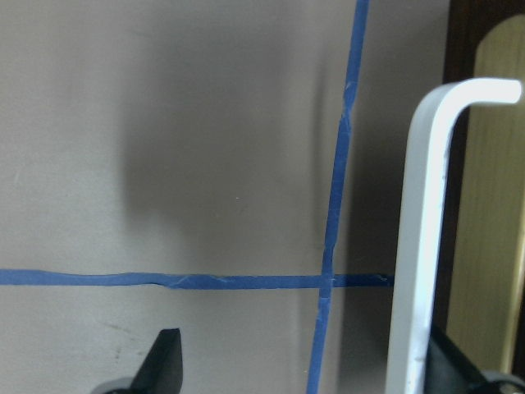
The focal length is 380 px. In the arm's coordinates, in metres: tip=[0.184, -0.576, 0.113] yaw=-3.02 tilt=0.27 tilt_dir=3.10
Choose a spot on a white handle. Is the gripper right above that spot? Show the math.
White handle: pixel (436, 114)
Where the gripper would land: (237, 254)
Error right in the image ≈ 0.057 m
Error up in the image ≈ 0.091 m
Image right, in the arm's axes = (cos(yaw), sin(yaw)) = (cos(-3.02), sin(-3.02)) = (-0.993, -0.121)
Image up, in the arm's axes = (-sin(yaw), cos(yaw)) = (0.121, -0.993)
Move = error right × image right + error up × image up = 0.057 × (-0.993, -0.121) + 0.091 × (0.121, -0.993) = (-0.046, -0.097) m
Goal = tip + move = (0.184, -0.576) + (-0.046, -0.097) = (0.138, -0.673) m
Distance to move = √((-0.046)² + (-0.097)²) = 0.107 m
Lined up (within 0.02 m)? 0.107 ≥ 0.02, so no
